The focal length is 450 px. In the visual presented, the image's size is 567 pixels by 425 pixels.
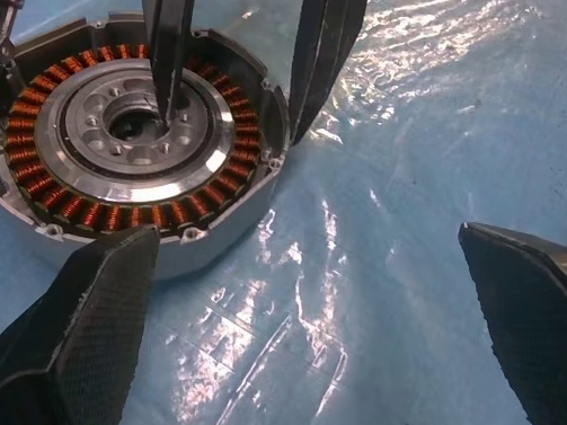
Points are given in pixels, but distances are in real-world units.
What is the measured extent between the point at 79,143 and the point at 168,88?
0.03 metres

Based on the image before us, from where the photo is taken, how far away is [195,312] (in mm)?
139

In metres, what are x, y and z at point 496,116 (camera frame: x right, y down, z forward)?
(0.106, -0.048, 0.222)

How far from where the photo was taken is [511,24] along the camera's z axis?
0.885 feet

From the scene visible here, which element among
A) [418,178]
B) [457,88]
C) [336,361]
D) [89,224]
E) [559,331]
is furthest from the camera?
[457,88]

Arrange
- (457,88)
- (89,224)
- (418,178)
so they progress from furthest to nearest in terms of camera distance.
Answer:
(457,88) > (418,178) > (89,224)

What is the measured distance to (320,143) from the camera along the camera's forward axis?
18.7 centimetres

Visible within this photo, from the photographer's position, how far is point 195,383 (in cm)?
12.8

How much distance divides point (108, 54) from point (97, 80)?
16mm

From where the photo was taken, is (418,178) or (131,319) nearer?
(131,319)

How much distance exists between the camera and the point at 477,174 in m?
0.20

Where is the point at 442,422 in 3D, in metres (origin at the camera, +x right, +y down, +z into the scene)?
(0.049, 0.064, 0.139)

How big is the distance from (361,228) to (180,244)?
0.255ft

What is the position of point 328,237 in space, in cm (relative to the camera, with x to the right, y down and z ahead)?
(1.6, 0.9, 16.4)

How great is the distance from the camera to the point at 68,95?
0.14 m

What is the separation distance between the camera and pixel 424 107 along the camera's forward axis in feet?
0.70

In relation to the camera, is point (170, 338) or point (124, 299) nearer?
point (124, 299)

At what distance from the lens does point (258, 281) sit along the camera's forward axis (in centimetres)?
14.9

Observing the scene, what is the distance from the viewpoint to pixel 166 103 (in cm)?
13.2

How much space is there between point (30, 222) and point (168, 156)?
4.2 centimetres

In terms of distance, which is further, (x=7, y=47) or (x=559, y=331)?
(x=7, y=47)

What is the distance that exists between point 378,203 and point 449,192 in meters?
0.03
